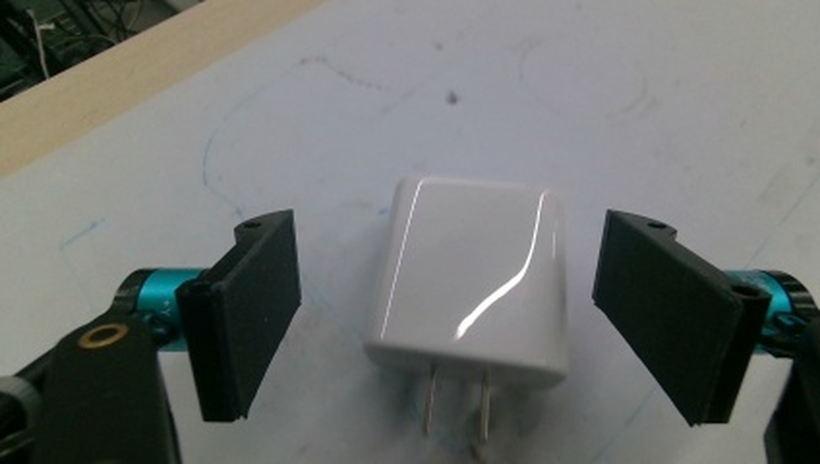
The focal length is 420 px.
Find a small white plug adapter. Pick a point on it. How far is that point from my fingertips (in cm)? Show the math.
Where the fingertips would meet: at (445, 259), depth ≈ 11.4 cm
Small white plug adapter: at (470, 285), depth ≈ 9.9 cm
Forward = object depth - fingertip depth = 9.9 - 11.4 = -1.5 cm
Right of the fingertips ≈ 0.5 cm
Down from the fingertips ≈ 0.5 cm
Straight-line distance = √(forward² + right² + down²) = √((-1.5)² + 0.5² + 0.5²) = 1.7 cm
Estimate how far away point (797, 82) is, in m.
0.166
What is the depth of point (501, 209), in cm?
10.9
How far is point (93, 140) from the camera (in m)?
0.165
